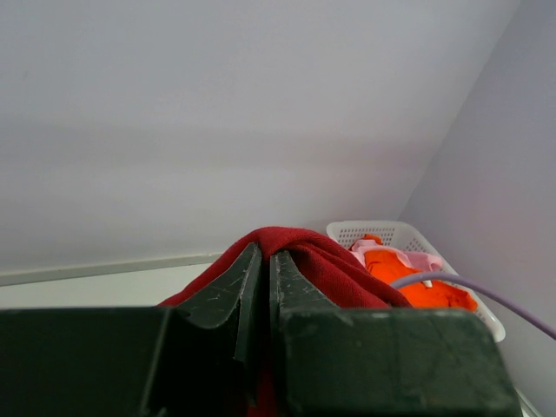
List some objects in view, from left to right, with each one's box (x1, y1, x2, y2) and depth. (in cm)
white plastic basket: [327, 221, 506, 342], 87.1 cm
pink cloth: [350, 239, 442, 272], 78.2 cm
orange cloth: [363, 235, 478, 311], 73.9 cm

